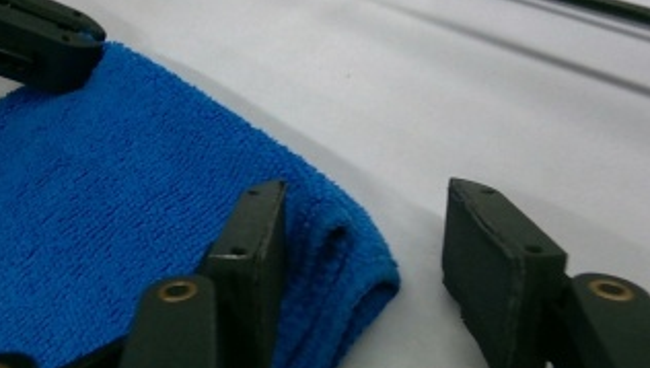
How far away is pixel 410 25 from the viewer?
0.517ft

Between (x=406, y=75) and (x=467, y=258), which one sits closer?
(x=467, y=258)

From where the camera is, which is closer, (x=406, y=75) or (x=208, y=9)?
(x=406, y=75)

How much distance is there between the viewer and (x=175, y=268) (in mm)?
104

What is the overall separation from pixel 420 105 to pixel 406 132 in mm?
11

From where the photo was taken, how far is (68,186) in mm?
133

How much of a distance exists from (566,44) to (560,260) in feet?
0.329

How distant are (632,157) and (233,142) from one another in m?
0.106

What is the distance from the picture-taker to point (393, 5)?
0.164m

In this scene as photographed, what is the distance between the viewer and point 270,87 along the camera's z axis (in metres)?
0.157

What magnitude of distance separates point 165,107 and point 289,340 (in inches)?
3.46

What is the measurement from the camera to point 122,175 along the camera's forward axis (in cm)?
13.1

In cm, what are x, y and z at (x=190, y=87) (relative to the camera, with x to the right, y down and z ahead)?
(-4.4, -3.1, 14.5)

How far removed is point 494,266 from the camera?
0.240ft

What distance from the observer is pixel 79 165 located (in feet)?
0.454

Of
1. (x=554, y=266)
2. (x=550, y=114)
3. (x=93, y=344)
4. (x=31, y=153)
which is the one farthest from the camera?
(x=31, y=153)

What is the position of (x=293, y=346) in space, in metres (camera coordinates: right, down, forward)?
(-0.006, 0.032, 0.087)

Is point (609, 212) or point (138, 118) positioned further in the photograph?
point (138, 118)

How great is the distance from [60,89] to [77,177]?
0.048 meters

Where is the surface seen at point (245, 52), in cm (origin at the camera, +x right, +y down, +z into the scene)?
(-3.0, -5.0, 16.9)

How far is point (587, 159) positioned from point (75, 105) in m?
0.166

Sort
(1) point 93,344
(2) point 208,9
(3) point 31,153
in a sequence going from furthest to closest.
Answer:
(2) point 208,9 → (3) point 31,153 → (1) point 93,344

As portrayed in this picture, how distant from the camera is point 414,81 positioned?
5.70 inches
